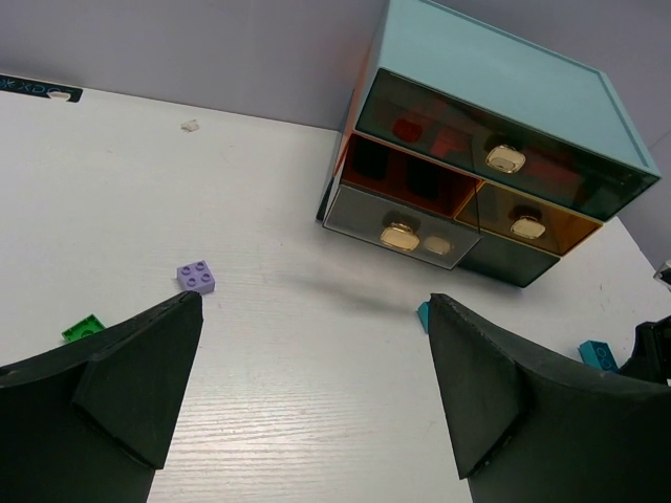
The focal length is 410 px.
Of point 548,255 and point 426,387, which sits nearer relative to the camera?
point 426,387

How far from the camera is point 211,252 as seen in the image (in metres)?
0.496

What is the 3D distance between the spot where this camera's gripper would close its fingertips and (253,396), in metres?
0.296

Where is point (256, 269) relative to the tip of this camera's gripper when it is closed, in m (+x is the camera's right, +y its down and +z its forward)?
(-0.081, 0.001, 0.350)

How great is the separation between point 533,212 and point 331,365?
304mm

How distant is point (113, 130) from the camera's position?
566 millimetres

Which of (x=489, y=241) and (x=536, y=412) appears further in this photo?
(x=489, y=241)

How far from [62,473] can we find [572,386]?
0.298 feet

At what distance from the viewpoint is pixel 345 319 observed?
494 millimetres

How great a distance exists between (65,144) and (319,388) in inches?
17.58

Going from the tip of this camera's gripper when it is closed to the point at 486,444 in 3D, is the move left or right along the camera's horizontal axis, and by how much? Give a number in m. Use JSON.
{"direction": "right", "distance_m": 0.042}

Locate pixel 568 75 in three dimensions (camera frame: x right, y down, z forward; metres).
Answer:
(0.319, -0.237, 0.538)

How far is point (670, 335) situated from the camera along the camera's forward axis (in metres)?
0.432

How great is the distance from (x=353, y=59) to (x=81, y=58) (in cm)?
38.5

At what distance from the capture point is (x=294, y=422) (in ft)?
1.331

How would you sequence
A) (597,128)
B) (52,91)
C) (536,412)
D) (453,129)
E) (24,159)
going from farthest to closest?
(52,91) → (24,159) → (597,128) → (453,129) → (536,412)

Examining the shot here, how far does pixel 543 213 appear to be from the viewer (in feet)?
1.629

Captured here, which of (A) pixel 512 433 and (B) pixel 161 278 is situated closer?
(A) pixel 512 433

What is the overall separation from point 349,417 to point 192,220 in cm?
30.0

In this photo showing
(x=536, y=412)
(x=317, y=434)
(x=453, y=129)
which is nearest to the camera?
(x=536, y=412)

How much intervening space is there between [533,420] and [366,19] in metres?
0.613

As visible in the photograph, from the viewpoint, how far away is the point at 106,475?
0.088 meters

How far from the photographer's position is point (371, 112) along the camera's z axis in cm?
43.3

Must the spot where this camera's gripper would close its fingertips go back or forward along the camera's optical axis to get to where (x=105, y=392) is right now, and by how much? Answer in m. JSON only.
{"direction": "back", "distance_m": 0.063}

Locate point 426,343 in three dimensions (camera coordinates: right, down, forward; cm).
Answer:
(12.2, 10.8, 50.7)

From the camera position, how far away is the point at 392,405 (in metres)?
0.446

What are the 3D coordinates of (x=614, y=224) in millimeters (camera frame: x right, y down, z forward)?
(566, -61, 802)
